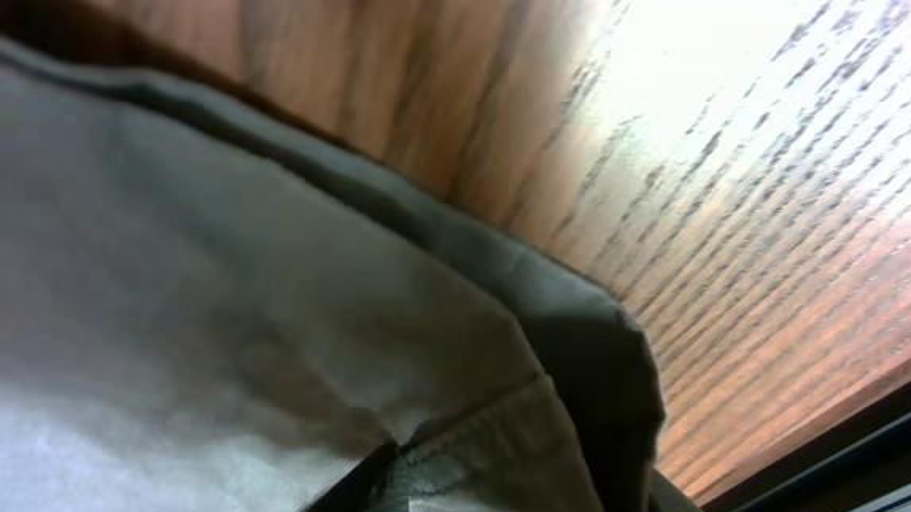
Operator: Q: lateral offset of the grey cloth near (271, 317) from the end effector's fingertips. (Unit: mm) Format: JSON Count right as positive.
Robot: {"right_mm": -36}
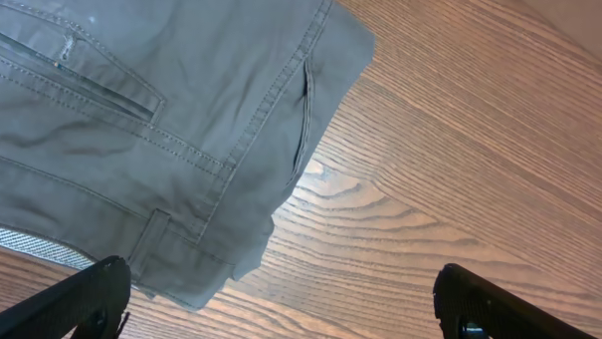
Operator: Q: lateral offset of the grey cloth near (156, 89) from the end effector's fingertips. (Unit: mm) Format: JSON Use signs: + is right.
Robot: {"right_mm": -84}
